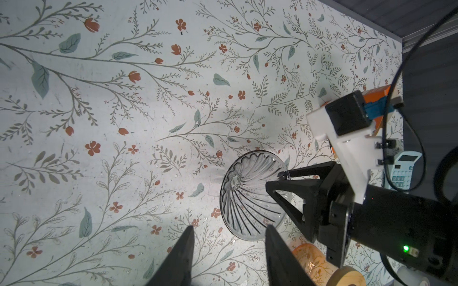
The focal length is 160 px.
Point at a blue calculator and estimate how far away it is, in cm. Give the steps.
Location: (401, 169)
Opposite edges: (395, 185), (408, 151)
Span in the image = sqrt((408 - 395)^2 + (185 - 151)^2) = 36 px
True span ≈ 9.9 cm
Depth = focal length * true span / span in the image = 160 * 9.9 / 36 = 44.0 cm
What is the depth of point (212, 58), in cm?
27.6
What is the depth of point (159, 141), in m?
0.24
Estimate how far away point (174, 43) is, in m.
0.25
